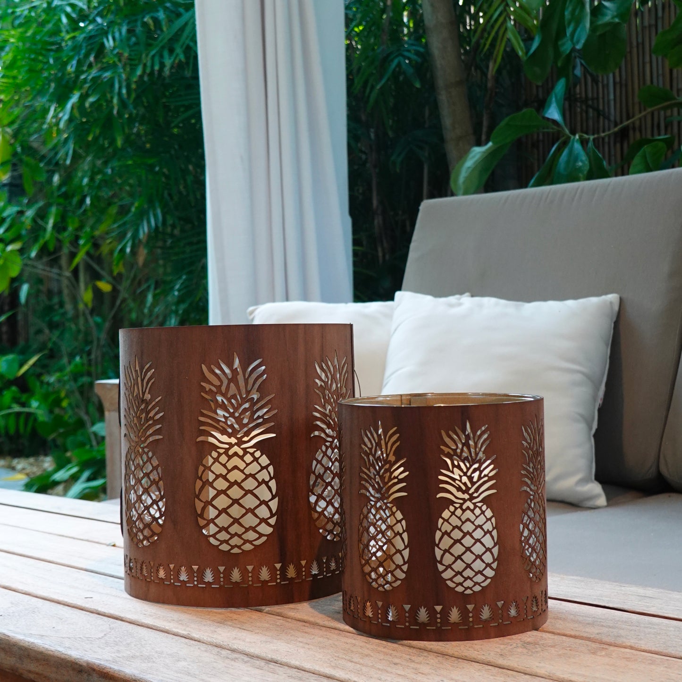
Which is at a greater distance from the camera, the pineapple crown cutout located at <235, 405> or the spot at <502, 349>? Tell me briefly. The spot at <502, 349>, it's more distant.
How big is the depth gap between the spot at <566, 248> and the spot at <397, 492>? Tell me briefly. Something like 1.34 m.
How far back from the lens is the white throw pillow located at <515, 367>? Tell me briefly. Somewhere near 2.18 m.
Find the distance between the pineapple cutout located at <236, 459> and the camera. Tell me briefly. Maybe 1.22 m.
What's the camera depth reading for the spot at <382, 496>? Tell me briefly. 1.14 m from the camera.
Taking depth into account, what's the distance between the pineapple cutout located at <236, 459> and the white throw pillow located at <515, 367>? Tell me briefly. Close to 1.05 m.
